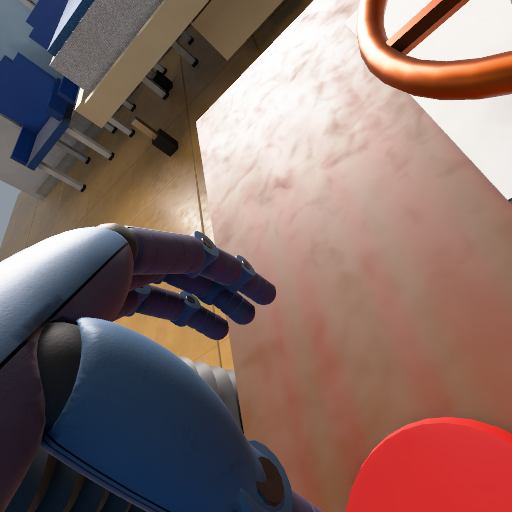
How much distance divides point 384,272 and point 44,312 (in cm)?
23.5

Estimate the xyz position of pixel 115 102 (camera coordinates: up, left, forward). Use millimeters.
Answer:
(824, 754, 2189)

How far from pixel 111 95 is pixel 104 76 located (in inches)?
3.73

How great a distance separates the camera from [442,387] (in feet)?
0.732

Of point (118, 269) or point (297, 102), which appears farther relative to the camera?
point (297, 102)

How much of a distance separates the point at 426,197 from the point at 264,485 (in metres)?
0.237

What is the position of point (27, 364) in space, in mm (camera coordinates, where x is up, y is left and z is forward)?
(-19, 41, 73)

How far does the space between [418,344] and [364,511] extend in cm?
9.4

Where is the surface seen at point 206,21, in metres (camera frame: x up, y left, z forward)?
(1.202, 0.254, 2.090)

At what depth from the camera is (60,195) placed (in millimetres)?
3992

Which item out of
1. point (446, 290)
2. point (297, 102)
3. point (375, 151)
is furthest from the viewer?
point (297, 102)

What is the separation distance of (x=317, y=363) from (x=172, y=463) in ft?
0.697

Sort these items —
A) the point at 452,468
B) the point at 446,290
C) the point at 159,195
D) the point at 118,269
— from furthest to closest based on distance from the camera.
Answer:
the point at 159,195
the point at 446,290
the point at 452,468
the point at 118,269

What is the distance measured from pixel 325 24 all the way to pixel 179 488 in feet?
1.660

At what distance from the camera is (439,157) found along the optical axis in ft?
0.942

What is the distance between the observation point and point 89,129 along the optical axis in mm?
3915

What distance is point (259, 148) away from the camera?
1.487 feet

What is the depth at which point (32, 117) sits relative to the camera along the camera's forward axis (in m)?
3.429

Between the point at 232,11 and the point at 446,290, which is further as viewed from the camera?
the point at 232,11

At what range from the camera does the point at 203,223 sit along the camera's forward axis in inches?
75.99

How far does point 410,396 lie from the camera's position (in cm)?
23.2

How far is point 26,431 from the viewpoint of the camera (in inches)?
2.69
